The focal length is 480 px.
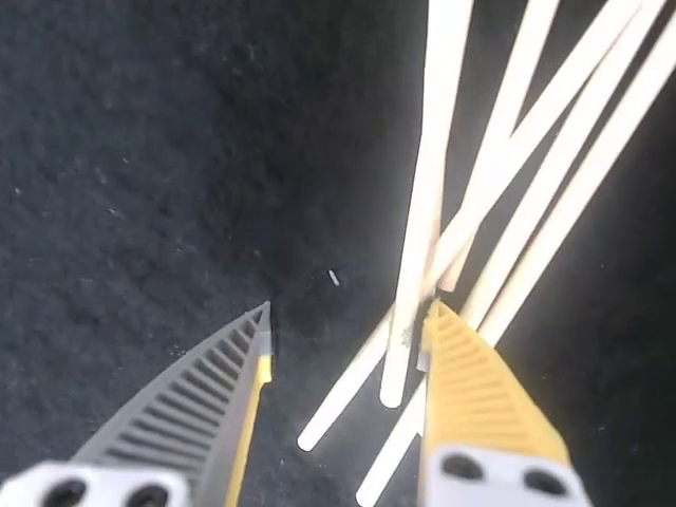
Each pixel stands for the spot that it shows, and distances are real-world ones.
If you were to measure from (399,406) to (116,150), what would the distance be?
0.356 feet

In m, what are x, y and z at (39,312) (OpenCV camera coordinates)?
(-0.088, 0.020, 0.148)

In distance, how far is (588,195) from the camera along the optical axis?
0.393 feet

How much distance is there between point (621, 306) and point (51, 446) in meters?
0.181

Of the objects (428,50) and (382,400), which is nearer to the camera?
(428,50)

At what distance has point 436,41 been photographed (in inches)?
4.50

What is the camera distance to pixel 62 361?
0.499 feet

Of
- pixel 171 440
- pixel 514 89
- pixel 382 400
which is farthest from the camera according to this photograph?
pixel 382 400

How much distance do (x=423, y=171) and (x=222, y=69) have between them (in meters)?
0.057

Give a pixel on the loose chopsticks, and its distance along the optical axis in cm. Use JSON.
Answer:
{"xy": [423, 227], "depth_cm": 12.5}

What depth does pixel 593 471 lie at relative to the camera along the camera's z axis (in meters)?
0.146

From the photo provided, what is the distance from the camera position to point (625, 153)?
0.118 metres

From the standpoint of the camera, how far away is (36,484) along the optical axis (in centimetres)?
6.8

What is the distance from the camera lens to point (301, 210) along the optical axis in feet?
0.426

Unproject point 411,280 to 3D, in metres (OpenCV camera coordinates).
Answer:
(0.023, 0.009, 0.129)

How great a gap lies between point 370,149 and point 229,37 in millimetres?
44

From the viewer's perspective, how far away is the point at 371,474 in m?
0.152

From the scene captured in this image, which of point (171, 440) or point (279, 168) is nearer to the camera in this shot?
point (171, 440)
